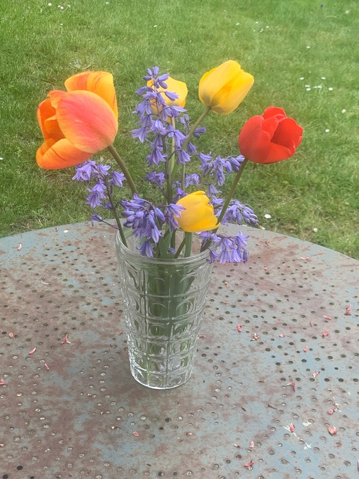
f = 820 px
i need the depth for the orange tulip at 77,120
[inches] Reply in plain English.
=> The depth is 35.4 inches.
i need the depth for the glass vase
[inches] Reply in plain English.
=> The depth is 43.2 inches.
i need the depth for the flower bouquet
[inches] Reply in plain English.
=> The depth is 40.2 inches.
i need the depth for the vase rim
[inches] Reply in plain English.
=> The depth is 40.5 inches.
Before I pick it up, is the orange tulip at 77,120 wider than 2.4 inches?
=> yep
